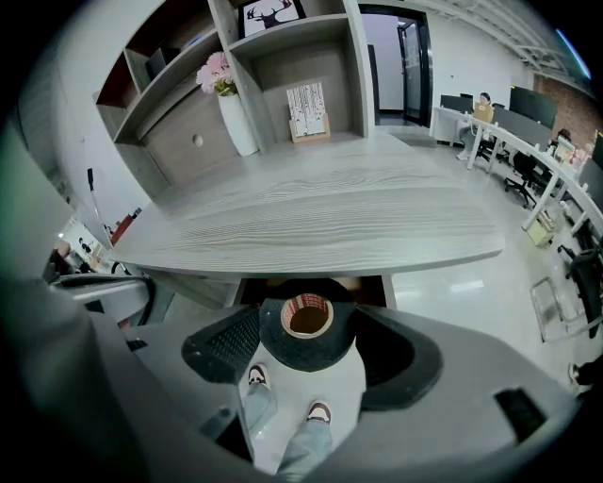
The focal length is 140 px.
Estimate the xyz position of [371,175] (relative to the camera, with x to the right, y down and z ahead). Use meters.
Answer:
(0.079, -0.074, 0.156)

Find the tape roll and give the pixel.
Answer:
[308, 326]

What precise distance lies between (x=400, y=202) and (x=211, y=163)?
2.120ft

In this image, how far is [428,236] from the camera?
0.087 metres

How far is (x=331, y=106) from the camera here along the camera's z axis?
31.3 cm

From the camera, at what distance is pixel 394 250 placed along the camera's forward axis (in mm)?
87

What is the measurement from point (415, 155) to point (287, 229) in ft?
0.789

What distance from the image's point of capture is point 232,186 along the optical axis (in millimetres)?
231

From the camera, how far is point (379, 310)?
7.8cm

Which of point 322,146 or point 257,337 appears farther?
point 322,146

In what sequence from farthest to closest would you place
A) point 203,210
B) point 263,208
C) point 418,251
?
1. point 203,210
2. point 263,208
3. point 418,251

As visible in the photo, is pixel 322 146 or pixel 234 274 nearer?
pixel 234 274

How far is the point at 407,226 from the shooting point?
9.7 cm

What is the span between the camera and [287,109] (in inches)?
13.15

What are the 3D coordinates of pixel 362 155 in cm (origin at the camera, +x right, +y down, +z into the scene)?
(9.1, -13.2, 20.4)

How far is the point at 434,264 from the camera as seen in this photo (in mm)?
76

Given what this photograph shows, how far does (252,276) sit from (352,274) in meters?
0.074

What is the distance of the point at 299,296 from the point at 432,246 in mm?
104
